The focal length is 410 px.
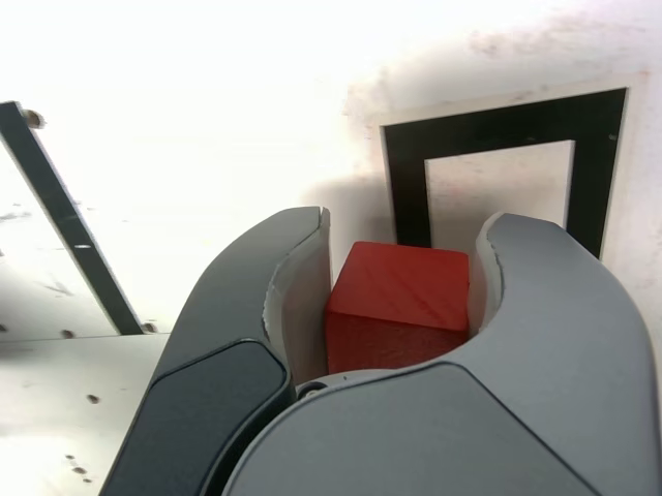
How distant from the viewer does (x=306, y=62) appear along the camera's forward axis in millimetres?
168

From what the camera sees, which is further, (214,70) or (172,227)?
(172,227)

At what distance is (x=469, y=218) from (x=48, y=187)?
0.724ft

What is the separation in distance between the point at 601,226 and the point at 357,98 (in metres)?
0.129

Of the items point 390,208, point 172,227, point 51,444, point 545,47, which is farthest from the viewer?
point 51,444

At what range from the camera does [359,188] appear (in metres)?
0.194

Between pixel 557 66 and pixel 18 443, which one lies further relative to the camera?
pixel 18 443

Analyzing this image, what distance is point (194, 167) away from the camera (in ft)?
0.653

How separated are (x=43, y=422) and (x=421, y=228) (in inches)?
13.81

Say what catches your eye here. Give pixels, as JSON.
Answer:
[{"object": "block", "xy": [398, 302]}]

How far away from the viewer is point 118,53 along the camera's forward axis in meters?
0.176

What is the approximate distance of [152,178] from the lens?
0.205m

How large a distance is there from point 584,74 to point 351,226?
0.116 metres

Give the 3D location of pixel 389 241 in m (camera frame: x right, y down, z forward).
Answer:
(0.031, -0.004, 0.206)

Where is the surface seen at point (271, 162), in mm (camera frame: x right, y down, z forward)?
(-27, -41, 193)

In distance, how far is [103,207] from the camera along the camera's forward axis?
8.57 inches

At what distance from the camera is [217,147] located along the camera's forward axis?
192mm

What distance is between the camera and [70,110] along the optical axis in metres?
0.192
